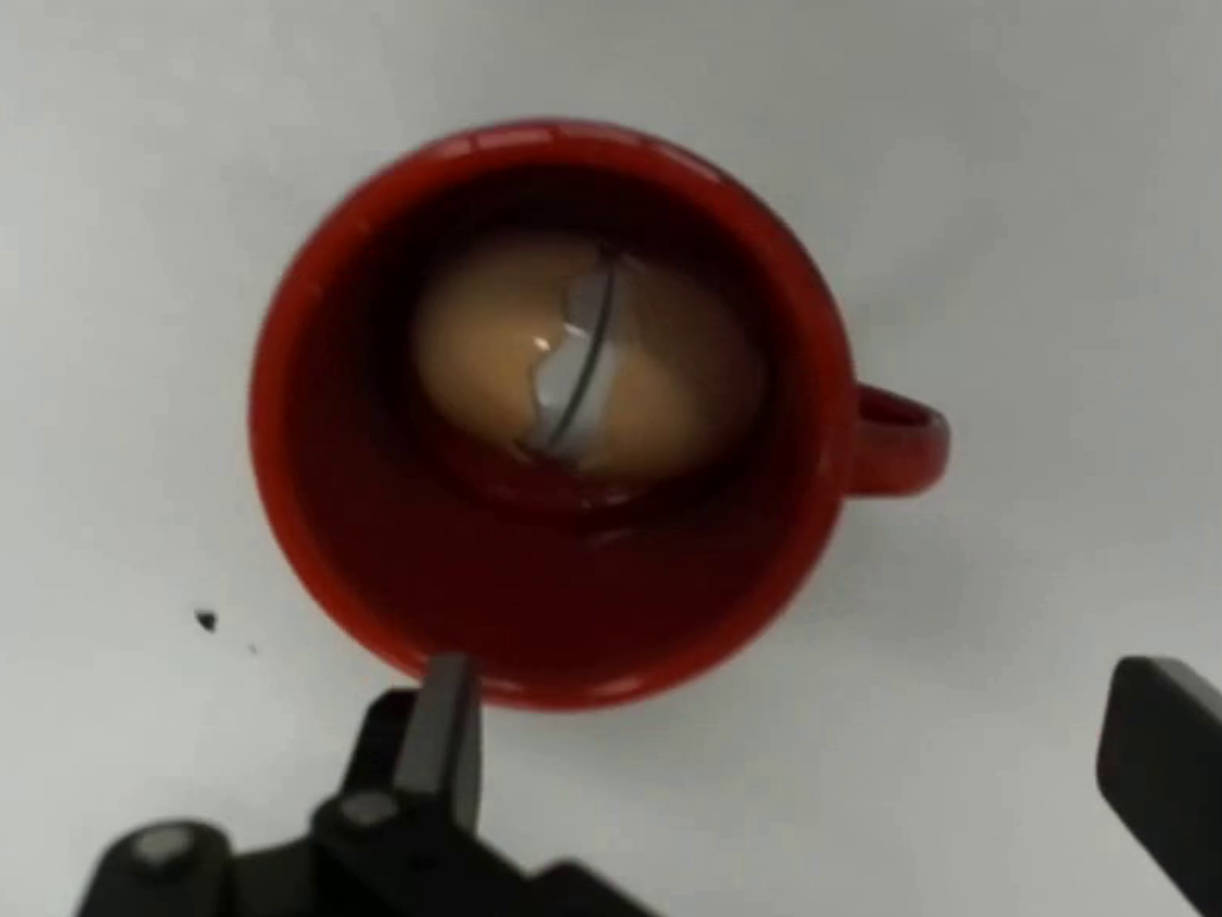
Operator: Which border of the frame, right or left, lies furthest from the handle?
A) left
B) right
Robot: A)
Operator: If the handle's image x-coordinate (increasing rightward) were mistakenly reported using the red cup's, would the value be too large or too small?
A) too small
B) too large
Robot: A)
